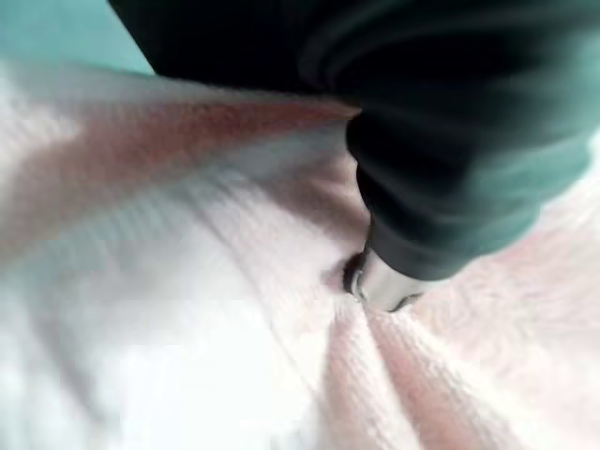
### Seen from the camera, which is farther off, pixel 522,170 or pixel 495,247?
pixel 495,247

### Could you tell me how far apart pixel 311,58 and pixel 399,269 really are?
around 5.8 centimetres

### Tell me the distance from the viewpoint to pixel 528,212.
around 6.9 centimetres

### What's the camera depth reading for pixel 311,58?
around 6.4 centimetres

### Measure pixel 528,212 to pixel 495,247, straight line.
around 1.4 centimetres

